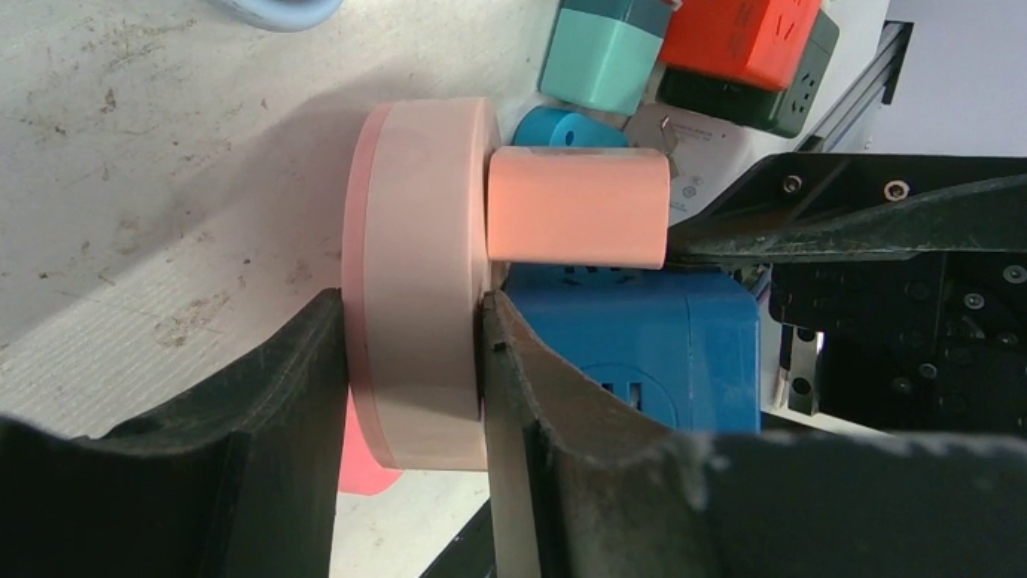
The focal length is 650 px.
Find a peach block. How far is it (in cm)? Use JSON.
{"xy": [576, 207], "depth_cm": 14.7}
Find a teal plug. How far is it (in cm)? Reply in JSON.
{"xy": [606, 45], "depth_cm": 22.9}
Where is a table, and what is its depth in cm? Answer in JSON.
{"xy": [33, 131], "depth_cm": 13.2}
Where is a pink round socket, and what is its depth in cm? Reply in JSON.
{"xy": [420, 236], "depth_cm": 13.5}
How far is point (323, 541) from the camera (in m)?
0.116
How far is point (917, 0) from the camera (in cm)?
63.0
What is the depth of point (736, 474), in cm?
3.2
